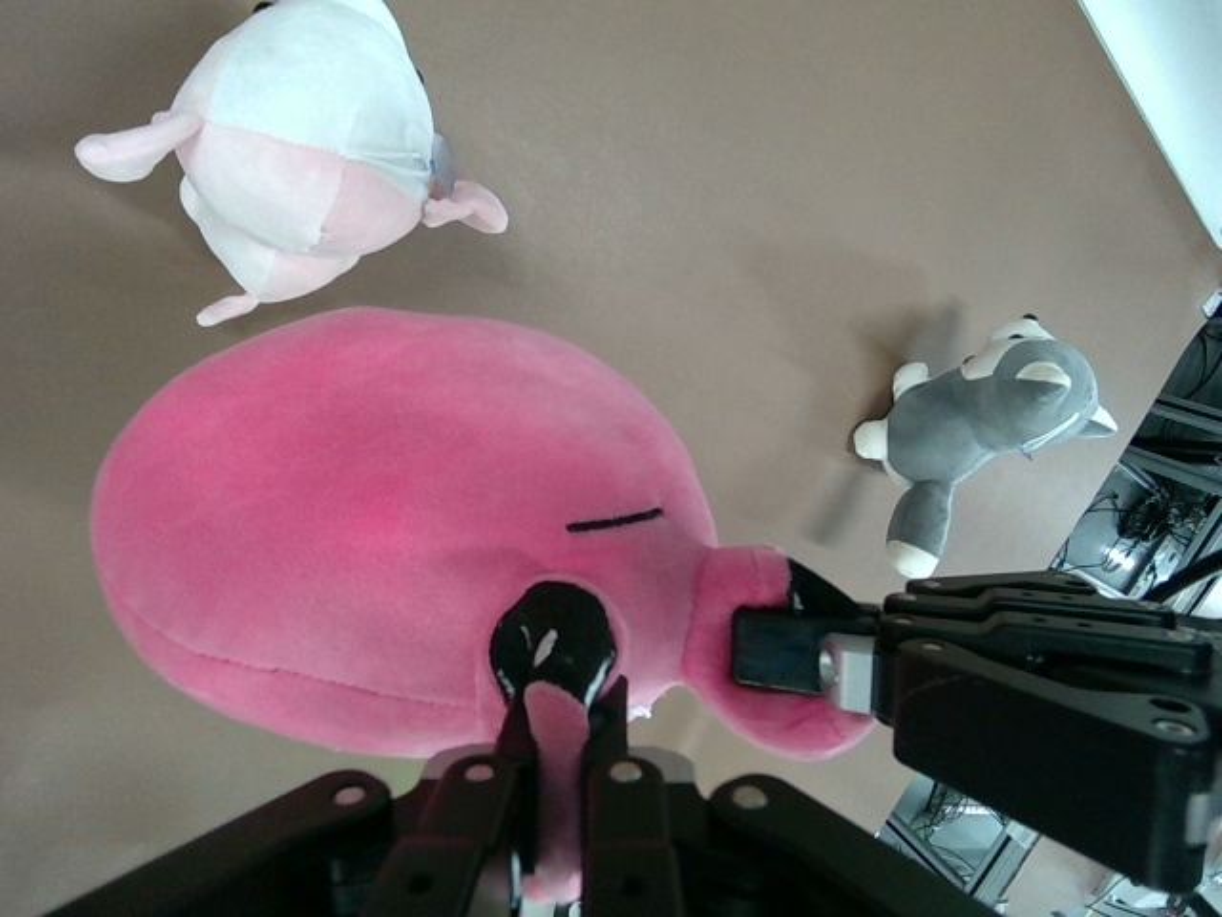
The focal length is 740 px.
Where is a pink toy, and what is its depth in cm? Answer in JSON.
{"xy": [333, 514], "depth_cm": 18.5}
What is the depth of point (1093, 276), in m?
0.853
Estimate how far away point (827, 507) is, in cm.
77.3
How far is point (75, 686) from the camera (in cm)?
47.4
